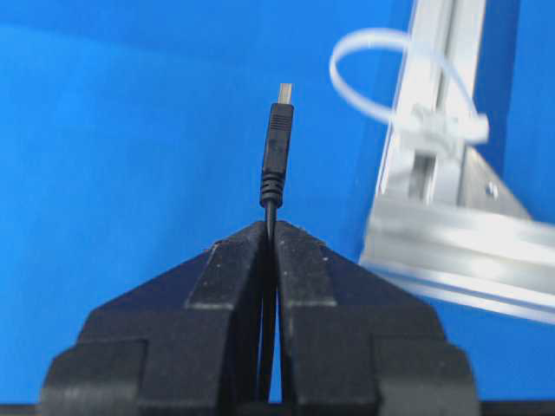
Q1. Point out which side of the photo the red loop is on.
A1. The loop is white, not red; it's on the right.

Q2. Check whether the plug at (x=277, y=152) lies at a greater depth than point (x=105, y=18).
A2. no

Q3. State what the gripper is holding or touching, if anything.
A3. The gripper is holding a black cable with a metal tip.

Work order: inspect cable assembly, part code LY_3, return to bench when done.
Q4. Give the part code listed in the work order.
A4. LY_3

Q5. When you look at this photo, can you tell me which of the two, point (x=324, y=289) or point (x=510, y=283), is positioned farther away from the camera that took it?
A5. point (x=510, y=283)

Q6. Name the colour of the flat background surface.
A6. Blue

